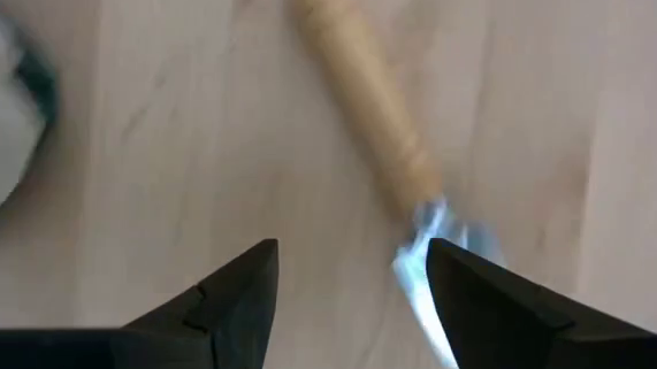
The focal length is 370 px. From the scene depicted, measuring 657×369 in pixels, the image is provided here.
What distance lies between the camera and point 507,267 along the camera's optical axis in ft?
0.489

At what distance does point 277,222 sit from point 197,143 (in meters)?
0.042

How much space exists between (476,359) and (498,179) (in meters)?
0.086

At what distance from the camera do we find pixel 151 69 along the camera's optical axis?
0.134 m

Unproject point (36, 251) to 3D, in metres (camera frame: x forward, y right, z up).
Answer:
(0.131, -0.107, -0.024)

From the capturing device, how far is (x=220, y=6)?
0.447 feet

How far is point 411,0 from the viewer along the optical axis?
0.144m

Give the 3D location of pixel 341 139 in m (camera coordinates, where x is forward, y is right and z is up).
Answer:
(0.142, 0.005, 0.017)

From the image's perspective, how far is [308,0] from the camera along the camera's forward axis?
0.450 feet

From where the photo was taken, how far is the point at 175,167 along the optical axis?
135 millimetres

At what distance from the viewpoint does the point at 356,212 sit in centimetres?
14.3

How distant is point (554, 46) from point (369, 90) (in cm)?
7.6

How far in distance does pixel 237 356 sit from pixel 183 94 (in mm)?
100

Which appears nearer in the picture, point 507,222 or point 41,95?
point 41,95

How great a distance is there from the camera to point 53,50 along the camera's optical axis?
0.428ft

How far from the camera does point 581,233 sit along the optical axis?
152 mm

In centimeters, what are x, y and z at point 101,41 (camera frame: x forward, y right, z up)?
(13.2, -8.2, 5.2)

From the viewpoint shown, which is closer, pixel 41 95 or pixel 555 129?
pixel 41 95

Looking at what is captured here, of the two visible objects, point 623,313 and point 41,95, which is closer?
point 41,95

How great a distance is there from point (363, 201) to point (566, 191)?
0.082 m

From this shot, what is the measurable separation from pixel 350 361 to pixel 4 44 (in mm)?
159
